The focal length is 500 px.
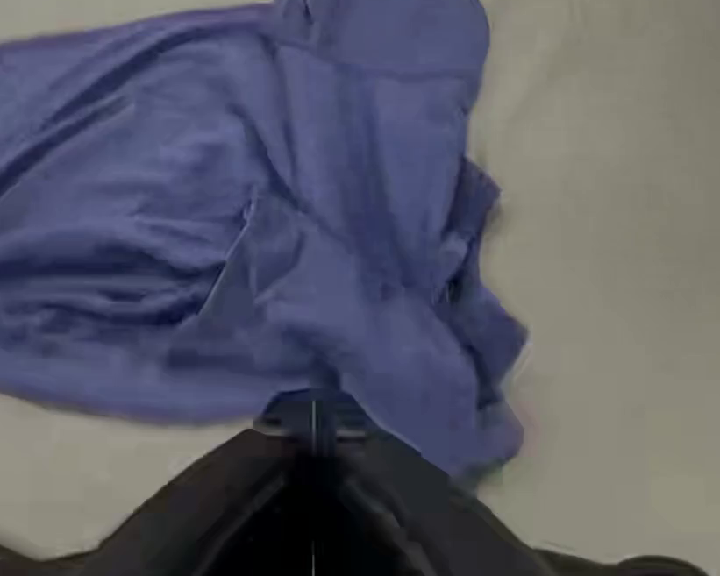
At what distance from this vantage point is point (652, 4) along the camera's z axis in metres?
0.303

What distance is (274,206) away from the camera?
180 mm

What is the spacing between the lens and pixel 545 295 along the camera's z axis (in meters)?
0.249

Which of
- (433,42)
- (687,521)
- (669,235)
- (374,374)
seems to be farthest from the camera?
(433,42)

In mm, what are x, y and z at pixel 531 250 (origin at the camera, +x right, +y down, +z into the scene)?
(91, -17, 256)

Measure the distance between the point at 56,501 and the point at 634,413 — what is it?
0.309m

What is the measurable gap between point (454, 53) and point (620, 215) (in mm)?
149

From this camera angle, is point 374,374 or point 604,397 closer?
point 374,374

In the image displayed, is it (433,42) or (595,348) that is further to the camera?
(433,42)

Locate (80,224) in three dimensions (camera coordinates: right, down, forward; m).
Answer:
(-0.168, -0.032, 0.268)

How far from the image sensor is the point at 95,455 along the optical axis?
248mm

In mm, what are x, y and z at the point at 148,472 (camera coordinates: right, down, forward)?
(-108, 103, 243)

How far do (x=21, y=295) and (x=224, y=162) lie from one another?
158 millimetres

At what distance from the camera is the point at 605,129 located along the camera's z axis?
27.4 cm

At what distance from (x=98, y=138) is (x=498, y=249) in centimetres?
26.4

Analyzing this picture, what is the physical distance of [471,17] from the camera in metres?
0.310

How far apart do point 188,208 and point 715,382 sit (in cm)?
30.6

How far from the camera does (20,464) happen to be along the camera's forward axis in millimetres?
247

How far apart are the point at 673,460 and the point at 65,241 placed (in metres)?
0.357

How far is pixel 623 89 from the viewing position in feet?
0.924

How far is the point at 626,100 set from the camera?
0.279 m

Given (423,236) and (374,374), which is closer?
(374,374)

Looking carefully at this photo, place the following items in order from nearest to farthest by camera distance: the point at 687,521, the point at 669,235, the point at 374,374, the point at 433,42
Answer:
the point at 374,374 → the point at 687,521 → the point at 669,235 → the point at 433,42
